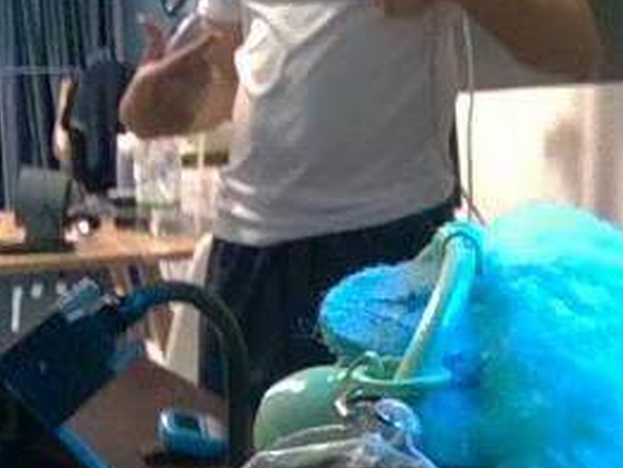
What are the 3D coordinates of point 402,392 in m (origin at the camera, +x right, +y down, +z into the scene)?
(0.007, 0.013, 0.077)

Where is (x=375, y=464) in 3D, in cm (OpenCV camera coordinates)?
(0.5, 1.7, 7.1)

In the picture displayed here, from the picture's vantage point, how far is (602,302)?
8.2cm

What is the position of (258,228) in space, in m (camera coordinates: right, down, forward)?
(-0.060, -0.007, 1.150)

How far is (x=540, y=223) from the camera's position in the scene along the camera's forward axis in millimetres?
94

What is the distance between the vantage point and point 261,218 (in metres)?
1.147

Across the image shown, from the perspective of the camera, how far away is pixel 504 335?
3.07 inches

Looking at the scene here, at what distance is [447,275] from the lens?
3.29 inches

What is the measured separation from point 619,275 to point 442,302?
0.059 ft

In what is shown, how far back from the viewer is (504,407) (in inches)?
2.91

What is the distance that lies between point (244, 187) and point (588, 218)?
1.073 m

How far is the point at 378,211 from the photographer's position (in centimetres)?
110.8

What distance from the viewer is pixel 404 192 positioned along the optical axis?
1109 millimetres

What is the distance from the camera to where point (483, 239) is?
3.48 inches
